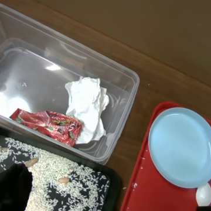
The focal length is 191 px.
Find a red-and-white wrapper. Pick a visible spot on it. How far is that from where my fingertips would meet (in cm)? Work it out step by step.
Where the fingertips would meet: pixel (120, 173), depth ≈ 9.5 cm
Red-and-white wrapper: pixel (48, 124), depth ≈ 37.8 cm
Forward = object depth − fingertip depth = 37.8 − 9.5 = 28.3 cm
Right of the fingertips ≈ -14.5 cm
Down from the fingertips ≈ 0.2 cm
Total distance = √(forward² + right² + down²) = √(28.3² + (-14.5)² + 0.2²) = 31.8 cm
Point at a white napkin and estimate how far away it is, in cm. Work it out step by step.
Location: (86, 105)
Edges: (86, 77), (88, 142)
Span in the image = √((88 − 86)² + (142 − 77)²) = 65 px
Real span ≈ 13.7 cm
Depth = focal length × real span ÷ span in the image = 191 × 13.7 ÷ 65 = 40.3 cm
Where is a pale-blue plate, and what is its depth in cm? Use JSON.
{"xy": [183, 146], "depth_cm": 46.0}
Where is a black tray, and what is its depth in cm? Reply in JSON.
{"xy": [112, 178], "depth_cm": 38.8}
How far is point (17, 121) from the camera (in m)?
0.373
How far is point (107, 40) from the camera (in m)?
0.519
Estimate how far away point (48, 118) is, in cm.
38.0
